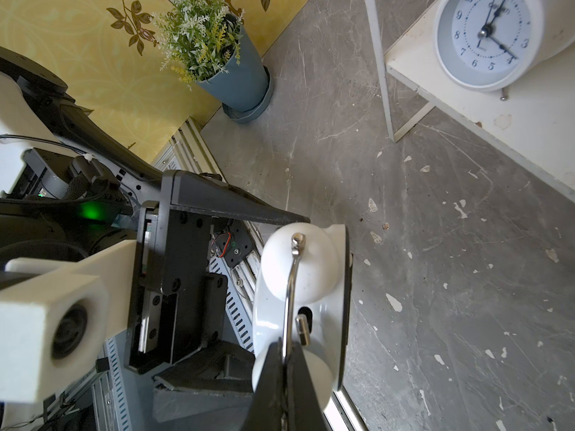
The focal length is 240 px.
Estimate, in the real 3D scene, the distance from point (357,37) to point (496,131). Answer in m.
approx. 0.375 m
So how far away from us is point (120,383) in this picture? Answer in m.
approx. 0.546 m
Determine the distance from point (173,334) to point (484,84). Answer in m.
approx. 0.272 m
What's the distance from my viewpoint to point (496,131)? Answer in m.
approx. 0.202 m
